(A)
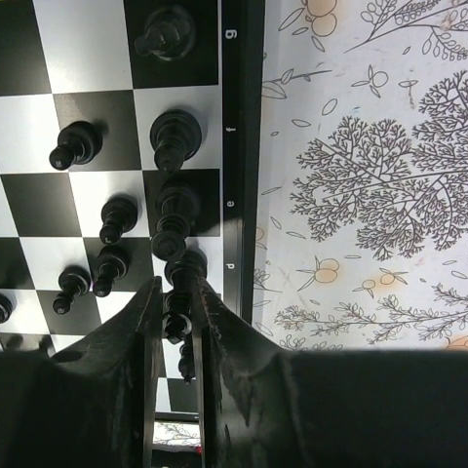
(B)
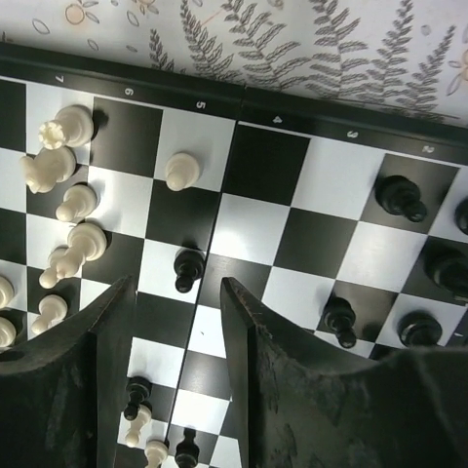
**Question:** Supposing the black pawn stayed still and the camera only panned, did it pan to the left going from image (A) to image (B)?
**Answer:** Yes.

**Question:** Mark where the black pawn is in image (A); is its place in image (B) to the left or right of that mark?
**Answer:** Right.

